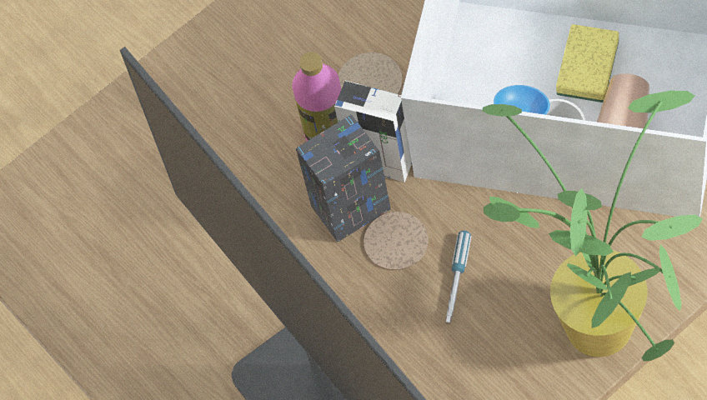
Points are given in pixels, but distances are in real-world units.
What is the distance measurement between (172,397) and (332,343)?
17.03 inches

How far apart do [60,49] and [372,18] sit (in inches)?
37.58

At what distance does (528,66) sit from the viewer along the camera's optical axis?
9.802ft

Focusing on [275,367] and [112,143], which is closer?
[275,367]

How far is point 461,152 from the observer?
2.83m

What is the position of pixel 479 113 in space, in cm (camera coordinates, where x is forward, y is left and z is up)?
(272.3, -16.5, 11.3)

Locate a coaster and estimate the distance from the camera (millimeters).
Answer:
(396,241), 2878 millimeters

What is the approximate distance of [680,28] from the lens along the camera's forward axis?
298.1 cm

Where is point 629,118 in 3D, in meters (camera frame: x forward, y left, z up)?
(2.845, -0.376, 0.111)

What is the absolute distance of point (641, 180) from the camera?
2785 millimetres

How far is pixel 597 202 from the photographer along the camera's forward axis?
2474mm

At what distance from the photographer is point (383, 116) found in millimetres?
2778

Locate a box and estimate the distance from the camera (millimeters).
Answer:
(343, 177), 2759 millimeters

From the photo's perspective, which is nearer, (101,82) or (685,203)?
(685,203)

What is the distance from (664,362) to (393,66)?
759 mm

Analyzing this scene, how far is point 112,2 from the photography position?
3862 millimetres

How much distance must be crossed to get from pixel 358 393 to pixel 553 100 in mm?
574

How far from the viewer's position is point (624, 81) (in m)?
2.88

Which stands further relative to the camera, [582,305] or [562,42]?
[562,42]
